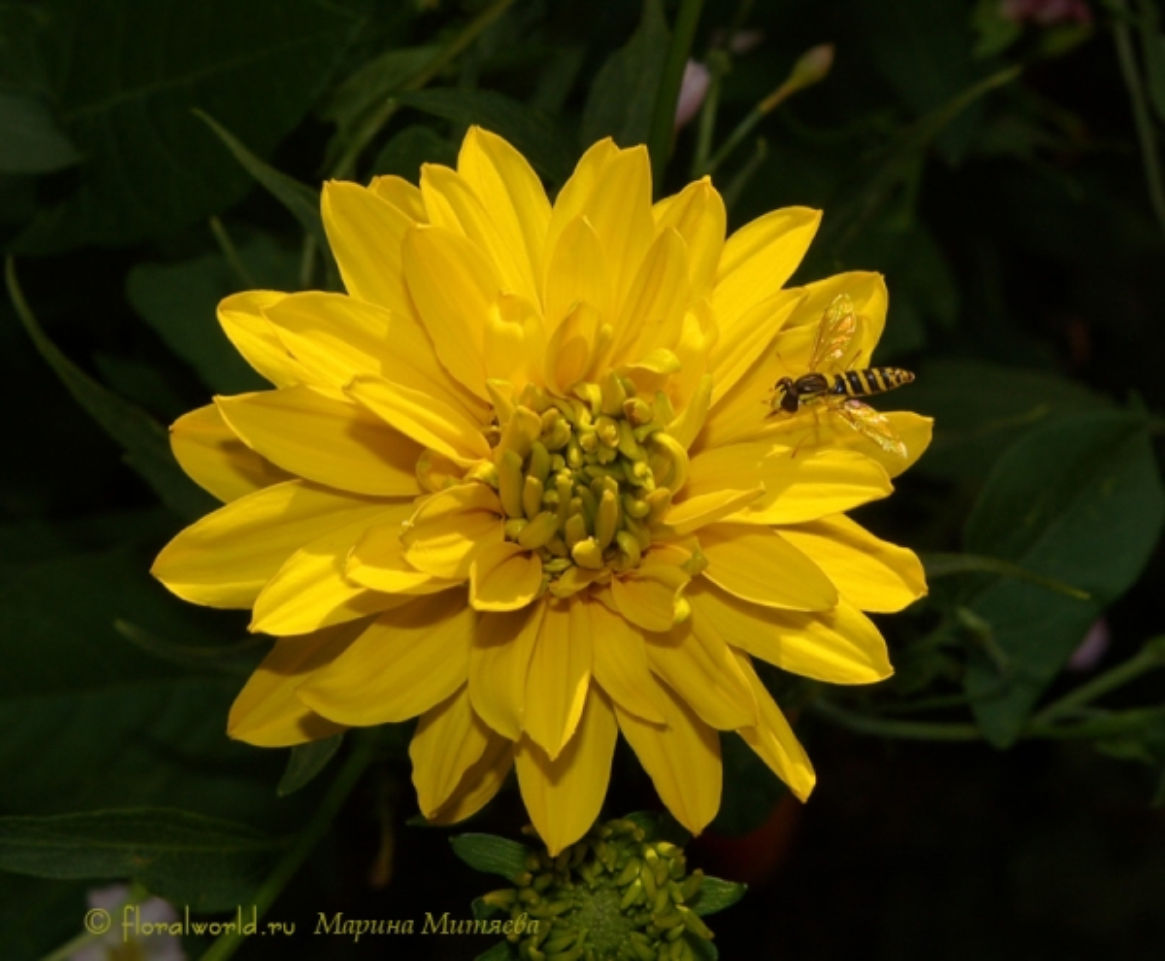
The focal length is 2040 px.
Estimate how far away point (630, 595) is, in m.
0.166
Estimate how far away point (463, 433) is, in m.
0.167
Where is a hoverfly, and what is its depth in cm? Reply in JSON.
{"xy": [843, 381], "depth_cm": 17.5}
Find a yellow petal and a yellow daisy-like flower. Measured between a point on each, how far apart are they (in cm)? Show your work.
Yellow petal: pixel (253, 540), depth ≈ 16.4 cm
Yellow daisy-like flower: pixel (544, 490), depth ≈ 16.9 cm
Gap in the image plane ≈ 2.4 cm
Depth gap = 16.9 − 16.4 = 0.5 cm
Total distance = √(gap in the image plane² + depth gap²) = √(2.4² + 0.5²) = 2.5 cm
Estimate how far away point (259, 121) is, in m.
0.197
